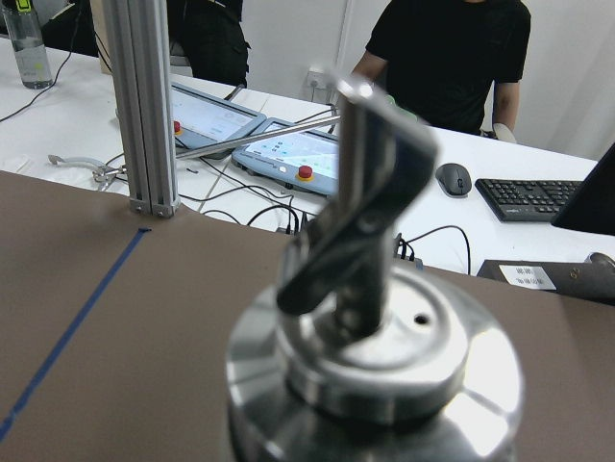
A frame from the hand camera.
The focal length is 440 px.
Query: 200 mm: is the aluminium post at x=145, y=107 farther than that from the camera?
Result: yes
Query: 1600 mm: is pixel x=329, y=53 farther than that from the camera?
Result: yes
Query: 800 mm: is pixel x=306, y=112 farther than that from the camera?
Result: yes
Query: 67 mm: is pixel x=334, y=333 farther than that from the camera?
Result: yes
